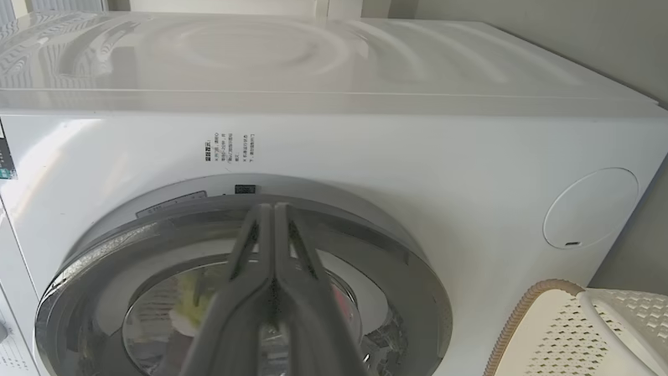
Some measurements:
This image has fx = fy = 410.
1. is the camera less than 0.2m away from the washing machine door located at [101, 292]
no
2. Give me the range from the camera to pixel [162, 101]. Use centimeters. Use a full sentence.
The distance from the camera to pixel [162, 101] is 33.6cm.
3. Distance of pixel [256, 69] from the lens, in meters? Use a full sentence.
Pixel [256, 69] is at a depth of 0.422m.
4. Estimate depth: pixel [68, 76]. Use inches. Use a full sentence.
Pixel [68, 76] appears at a camera distance of 14.1in.
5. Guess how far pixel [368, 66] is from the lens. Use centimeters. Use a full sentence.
The camera sees pixel [368, 66] at a depth of 45.8cm.
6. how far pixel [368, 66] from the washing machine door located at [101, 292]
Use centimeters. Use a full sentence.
The distance of pixel [368, 66] from the washing machine door located at [101, 292] is about 36.5cm.
